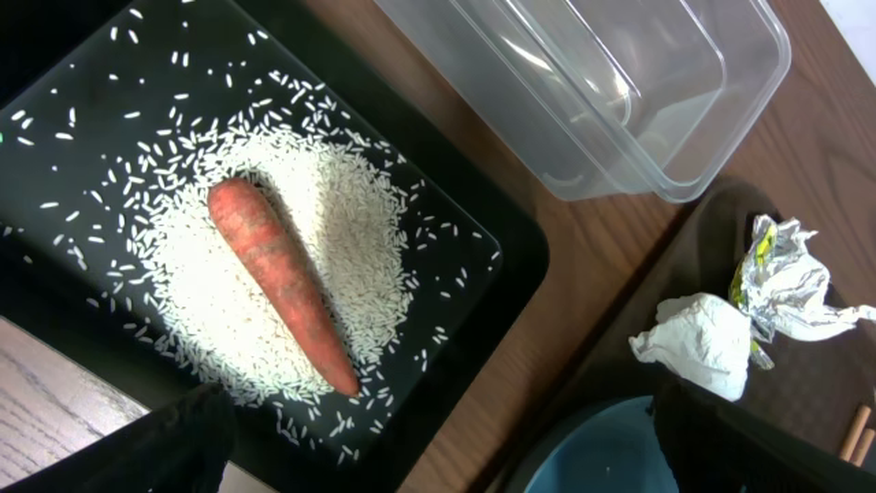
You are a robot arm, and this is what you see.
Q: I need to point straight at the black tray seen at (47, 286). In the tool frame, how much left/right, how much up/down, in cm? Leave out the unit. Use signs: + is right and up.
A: -18.6, -3.6
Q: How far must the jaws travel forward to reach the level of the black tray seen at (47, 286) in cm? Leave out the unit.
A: 10.8
